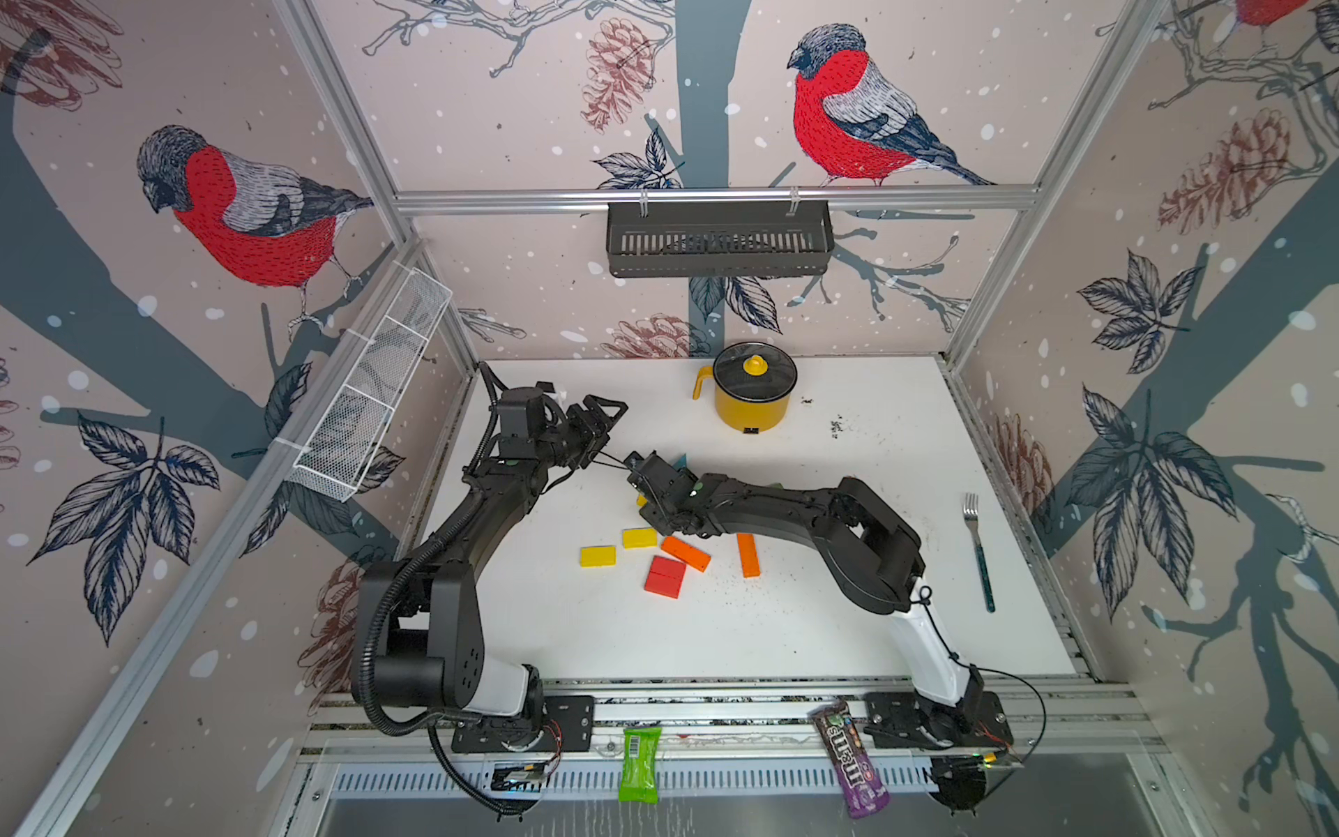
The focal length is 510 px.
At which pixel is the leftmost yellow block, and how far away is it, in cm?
(598, 556), 92.0 cm
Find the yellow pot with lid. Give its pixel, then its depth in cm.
(752, 385), 104.4 cm
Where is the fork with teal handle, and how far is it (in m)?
(971, 501), 0.962 m
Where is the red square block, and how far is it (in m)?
(665, 576), 0.907 m
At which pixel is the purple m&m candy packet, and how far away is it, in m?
(865, 794), 0.682 m
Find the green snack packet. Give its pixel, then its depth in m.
(641, 745), 0.716 m
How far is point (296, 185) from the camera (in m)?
0.749
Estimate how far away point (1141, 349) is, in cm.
71.1
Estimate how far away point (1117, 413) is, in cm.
76.0
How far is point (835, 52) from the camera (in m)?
0.802
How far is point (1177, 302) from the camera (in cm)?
65.5
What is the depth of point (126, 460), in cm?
52.1
